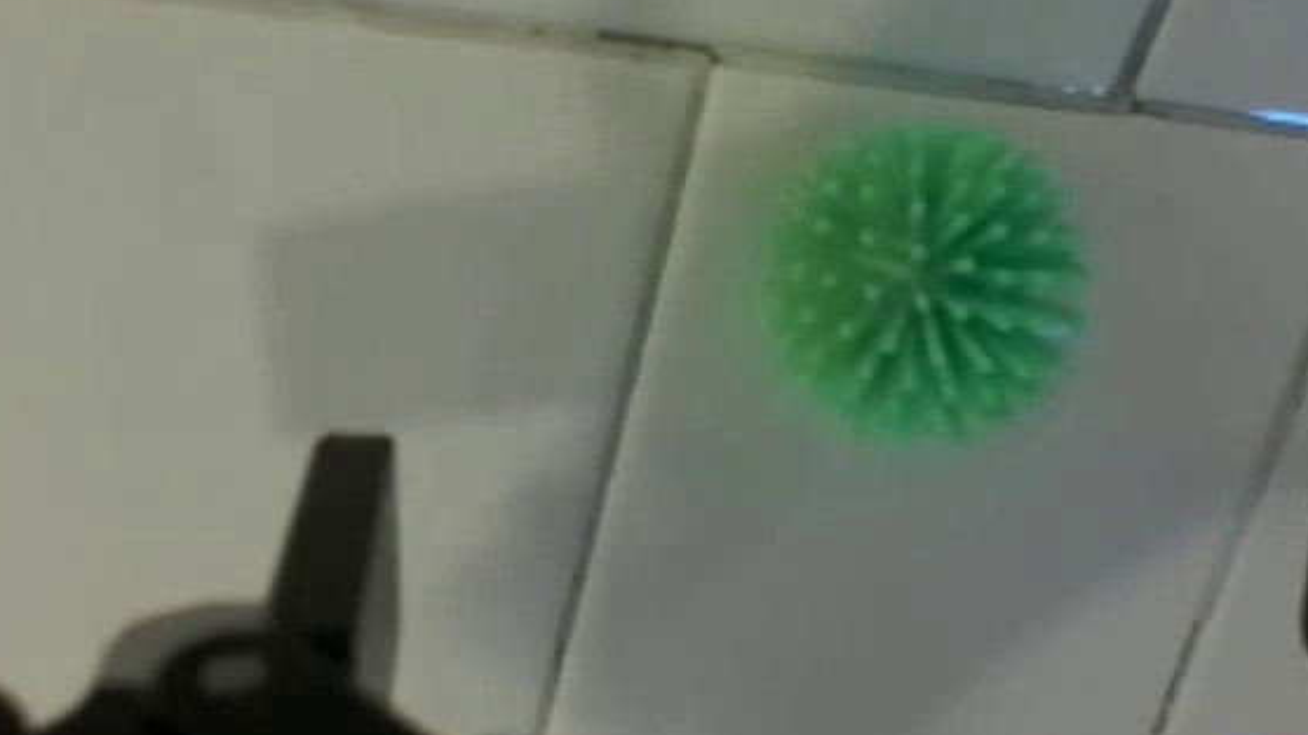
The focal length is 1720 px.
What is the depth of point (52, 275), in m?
0.19
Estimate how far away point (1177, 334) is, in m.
0.25
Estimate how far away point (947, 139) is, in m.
0.20
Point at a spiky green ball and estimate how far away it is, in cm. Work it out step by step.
Location: (926, 273)
Edge pixels: (766, 282), (1083, 282)
Span in pixels = 1083 - 766 = 317 px
Actual span ≈ 3.6 cm
Depth = focal length × actual span / span in pixels = 1720 × 3.6 / 317 = 19.5 cm
